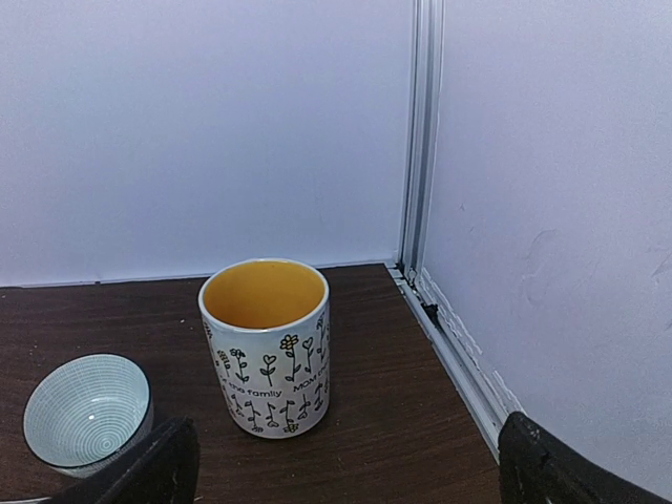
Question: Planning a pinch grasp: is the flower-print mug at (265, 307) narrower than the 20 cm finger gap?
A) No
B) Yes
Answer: B

